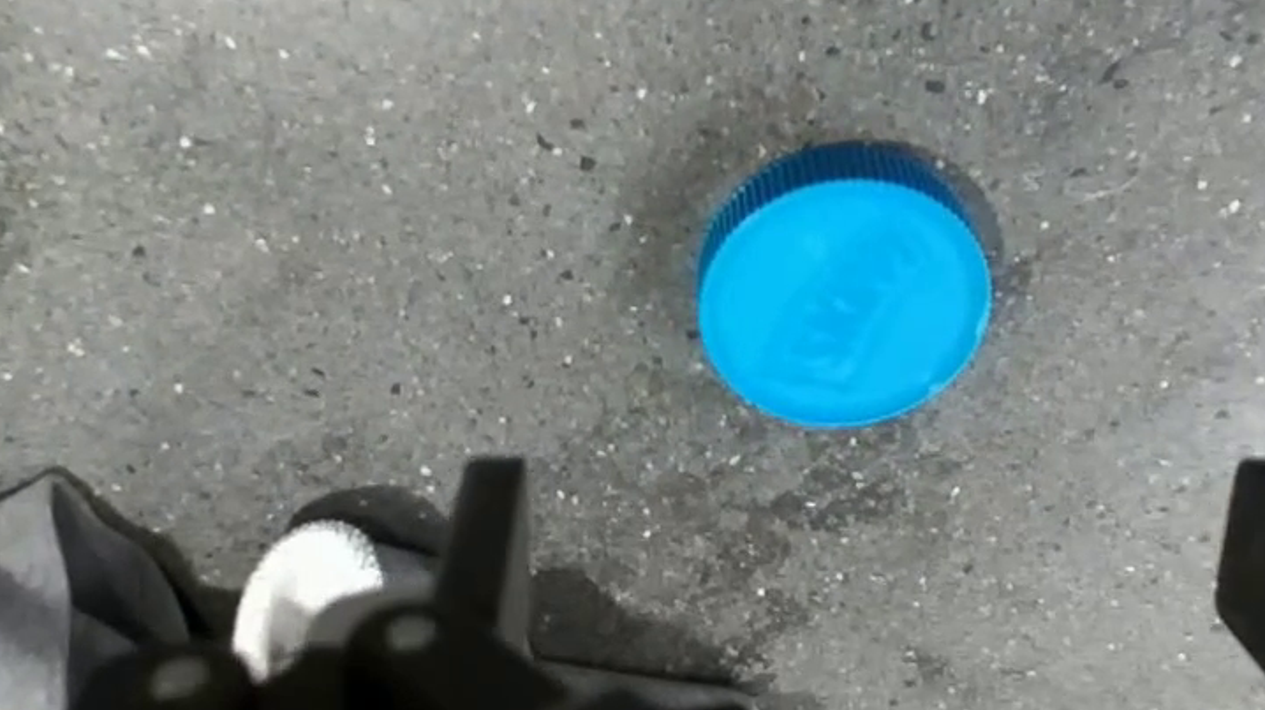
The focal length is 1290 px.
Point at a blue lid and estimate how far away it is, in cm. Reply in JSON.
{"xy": [846, 298], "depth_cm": 31.5}
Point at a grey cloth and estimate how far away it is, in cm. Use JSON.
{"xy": [4, 624], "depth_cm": 34.8}
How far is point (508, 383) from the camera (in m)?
0.35
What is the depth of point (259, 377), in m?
0.35
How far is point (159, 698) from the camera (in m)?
0.10
